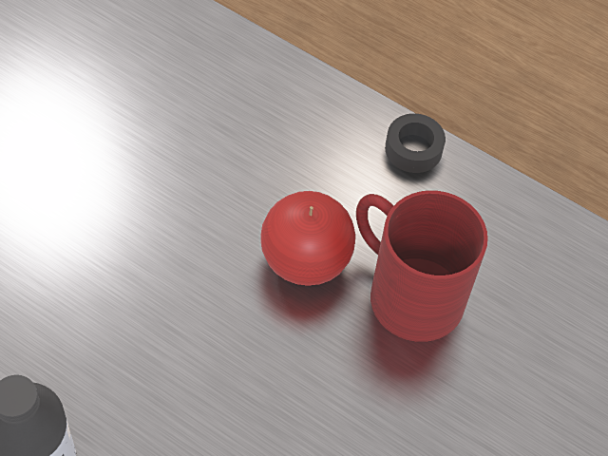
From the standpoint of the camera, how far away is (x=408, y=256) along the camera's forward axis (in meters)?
1.02

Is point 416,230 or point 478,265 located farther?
point 416,230

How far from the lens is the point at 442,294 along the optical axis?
917mm

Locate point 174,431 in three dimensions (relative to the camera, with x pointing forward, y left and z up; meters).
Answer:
(0.932, 0.101, -0.158)

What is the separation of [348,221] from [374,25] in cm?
141.8

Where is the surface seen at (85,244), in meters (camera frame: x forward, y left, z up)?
(1.017, 0.185, -0.014)

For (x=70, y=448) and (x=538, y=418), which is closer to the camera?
(x=70, y=448)

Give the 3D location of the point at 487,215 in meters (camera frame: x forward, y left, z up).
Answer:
(1.054, -0.161, 0.011)

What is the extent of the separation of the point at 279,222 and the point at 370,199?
75mm

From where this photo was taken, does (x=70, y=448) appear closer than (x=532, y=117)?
Yes

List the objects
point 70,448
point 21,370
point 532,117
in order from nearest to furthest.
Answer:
1. point 70,448
2. point 21,370
3. point 532,117

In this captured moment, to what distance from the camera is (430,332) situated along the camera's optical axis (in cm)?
97.1

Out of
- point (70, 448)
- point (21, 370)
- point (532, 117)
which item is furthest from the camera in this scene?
point (532, 117)

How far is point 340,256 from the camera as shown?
964mm

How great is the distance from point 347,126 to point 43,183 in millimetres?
277

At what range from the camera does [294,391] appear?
95.5cm

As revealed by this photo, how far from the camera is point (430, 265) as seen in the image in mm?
1019

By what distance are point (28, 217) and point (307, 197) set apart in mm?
245

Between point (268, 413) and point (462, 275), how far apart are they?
18.9 cm

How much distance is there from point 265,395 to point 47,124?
1.077 ft

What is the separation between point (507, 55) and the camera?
2.31 metres

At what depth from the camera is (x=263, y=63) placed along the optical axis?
1.13 m

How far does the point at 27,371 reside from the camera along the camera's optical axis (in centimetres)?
95.2
